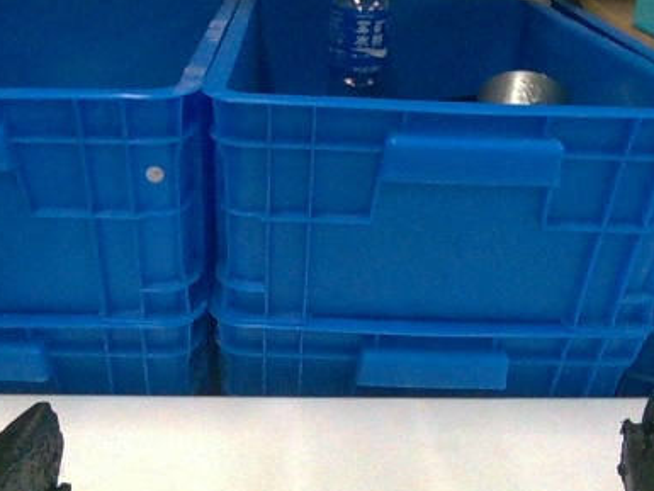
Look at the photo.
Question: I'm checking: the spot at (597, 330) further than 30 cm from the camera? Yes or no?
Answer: yes

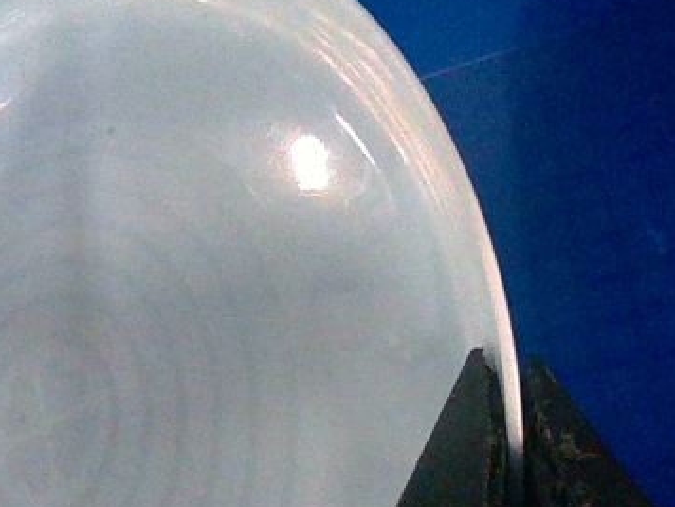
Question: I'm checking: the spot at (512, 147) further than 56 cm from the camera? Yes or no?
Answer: no

